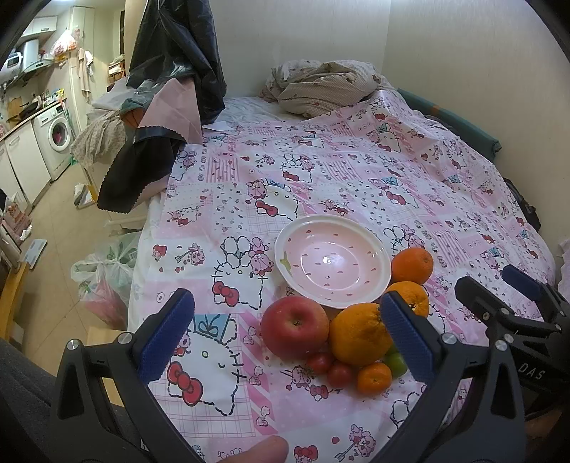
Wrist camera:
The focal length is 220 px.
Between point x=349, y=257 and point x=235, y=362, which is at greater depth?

Point x=349, y=257.

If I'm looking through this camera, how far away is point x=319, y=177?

22.2 inches.

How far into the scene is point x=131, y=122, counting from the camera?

14.6 inches.

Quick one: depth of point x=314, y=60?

51.4 inches.

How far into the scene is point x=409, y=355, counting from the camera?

2.8 inches.

